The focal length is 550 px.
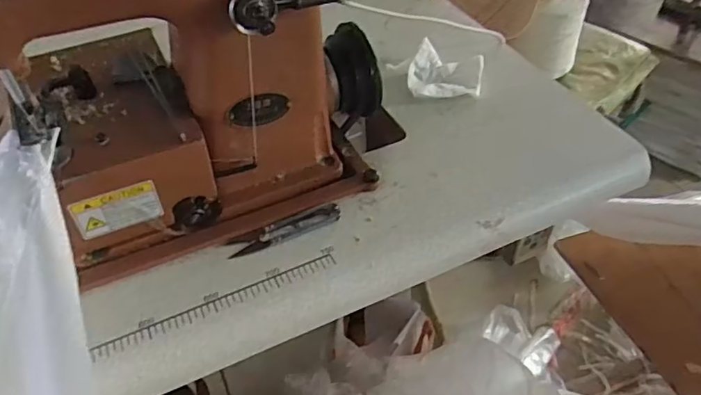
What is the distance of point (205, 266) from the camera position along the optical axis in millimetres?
463

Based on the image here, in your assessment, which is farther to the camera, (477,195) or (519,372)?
(519,372)

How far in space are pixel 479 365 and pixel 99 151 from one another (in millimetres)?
587

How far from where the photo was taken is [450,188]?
1.688 feet

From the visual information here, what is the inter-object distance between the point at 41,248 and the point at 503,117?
440 mm

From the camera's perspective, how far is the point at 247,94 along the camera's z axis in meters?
0.433

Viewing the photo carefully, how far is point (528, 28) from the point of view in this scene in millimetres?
1044

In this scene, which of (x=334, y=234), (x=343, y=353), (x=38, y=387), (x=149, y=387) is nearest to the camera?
(x=38, y=387)

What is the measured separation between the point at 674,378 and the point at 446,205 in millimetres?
341

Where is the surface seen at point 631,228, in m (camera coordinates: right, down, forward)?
(0.354, 0.039, 0.698)

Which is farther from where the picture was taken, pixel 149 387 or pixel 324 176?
pixel 324 176

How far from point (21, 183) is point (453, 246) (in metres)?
0.339

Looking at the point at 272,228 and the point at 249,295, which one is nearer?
the point at 249,295

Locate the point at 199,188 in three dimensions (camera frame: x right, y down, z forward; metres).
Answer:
(-0.124, -0.008, 0.454)

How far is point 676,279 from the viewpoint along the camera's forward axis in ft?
2.449

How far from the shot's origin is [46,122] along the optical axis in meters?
0.426

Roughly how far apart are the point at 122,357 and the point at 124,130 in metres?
0.172

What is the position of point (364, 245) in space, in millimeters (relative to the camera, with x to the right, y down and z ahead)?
(12, 41, 473)

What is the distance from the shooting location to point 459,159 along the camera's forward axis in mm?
539

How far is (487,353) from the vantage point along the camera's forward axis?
78.3cm

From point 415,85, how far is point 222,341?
1.176ft

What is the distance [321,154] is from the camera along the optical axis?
51.9 cm

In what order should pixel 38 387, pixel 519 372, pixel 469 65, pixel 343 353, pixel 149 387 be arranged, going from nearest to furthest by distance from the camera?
pixel 38 387 → pixel 149 387 → pixel 469 65 → pixel 519 372 → pixel 343 353
